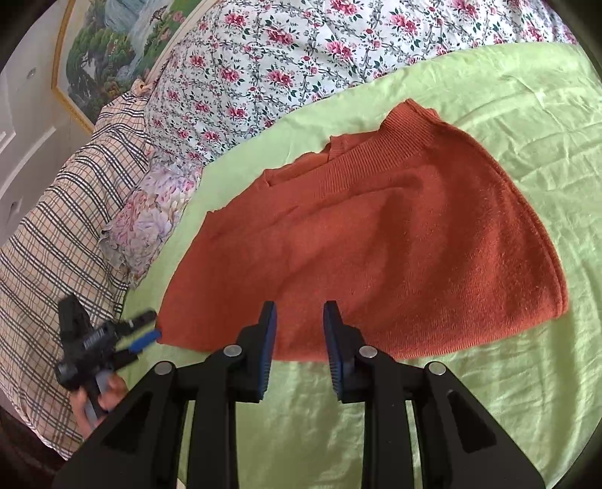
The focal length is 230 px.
Query: Tell me the distance from the viewpoint to the spot at pixel [342, 423]. Answer in a sentence.
Result: The depth of the spot at pixel [342, 423] is 12.5 cm.
Query: If I'm looking through this camera, how far away is the spot at pixel [283, 345]? Answer in a sentence.
Result: The camera depth at the spot at pixel [283, 345] is 19.4 cm.
Query: i need the depth for the floral quilt at [282, 63]
Answer in a sentence.
Result: From the viewpoint of this photo, the floral quilt at [282, 63] is 37.3 cm away.
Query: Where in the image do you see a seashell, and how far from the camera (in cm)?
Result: No seashell in view, so I can't say.
Query: Estimate the distance from the camera to the pale floral cushion at [147, 222]. Answer in a sentence.
Result: The range from the camera to the pale floral cushion at [147, 222] is 64.0 cm.
